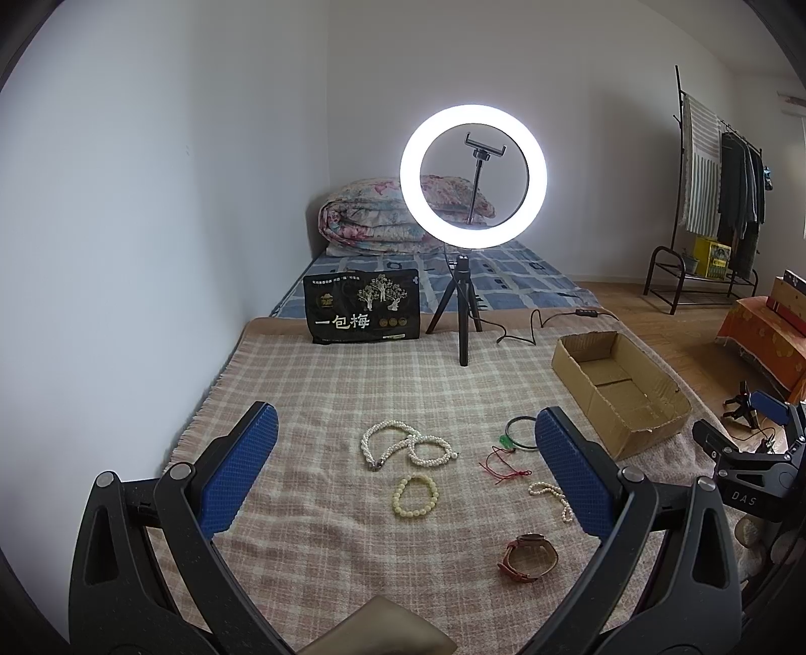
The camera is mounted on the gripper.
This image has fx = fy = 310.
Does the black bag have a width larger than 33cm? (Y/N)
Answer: N
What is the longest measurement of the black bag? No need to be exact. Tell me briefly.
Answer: around 23cm
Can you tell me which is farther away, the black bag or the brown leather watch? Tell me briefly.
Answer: That's the black bag.
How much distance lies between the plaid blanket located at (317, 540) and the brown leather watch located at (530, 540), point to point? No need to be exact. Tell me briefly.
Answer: Looks like 23cm.
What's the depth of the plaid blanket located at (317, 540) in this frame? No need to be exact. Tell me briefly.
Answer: Looks like 27cm.
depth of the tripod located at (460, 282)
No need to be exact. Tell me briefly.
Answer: Somewhere near 58cm.
